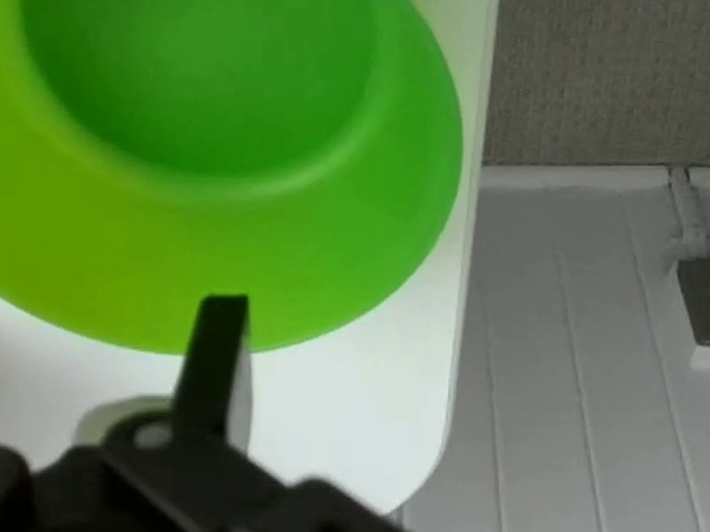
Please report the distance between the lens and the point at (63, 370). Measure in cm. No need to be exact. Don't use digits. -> thirty-two centimetres
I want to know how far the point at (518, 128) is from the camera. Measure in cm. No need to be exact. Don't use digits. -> one hundred eighteen centimetres
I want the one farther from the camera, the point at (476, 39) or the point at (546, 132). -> the point at (546, 132)
